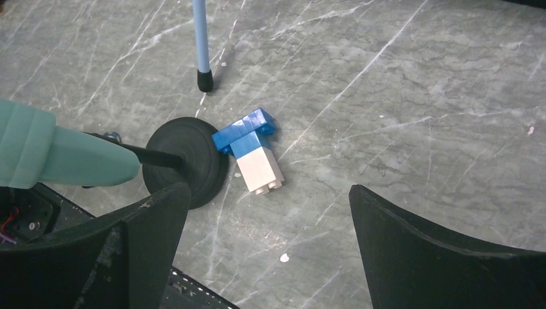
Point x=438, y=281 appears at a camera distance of 2.6 inches.
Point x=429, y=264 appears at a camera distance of 2.7 inches.
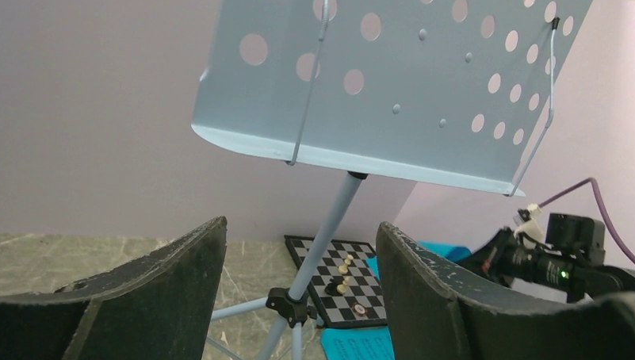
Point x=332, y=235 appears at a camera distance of 16.4 inches.
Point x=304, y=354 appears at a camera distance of 26.3 inches.
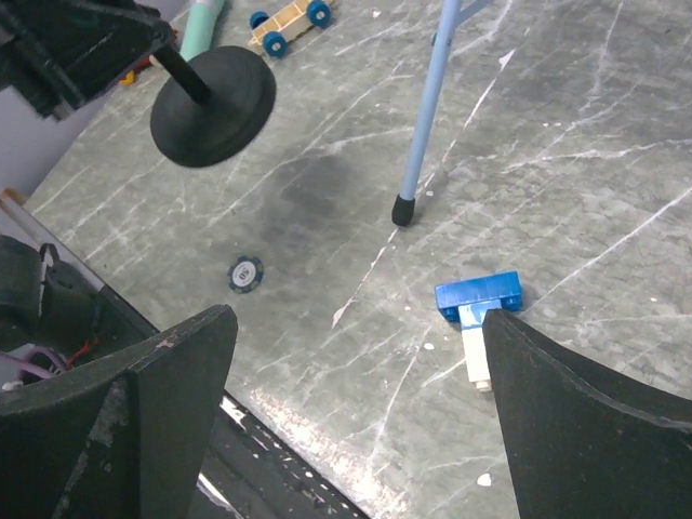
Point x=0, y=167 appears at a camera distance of 26.5 inches.
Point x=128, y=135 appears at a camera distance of 25.1 inches.
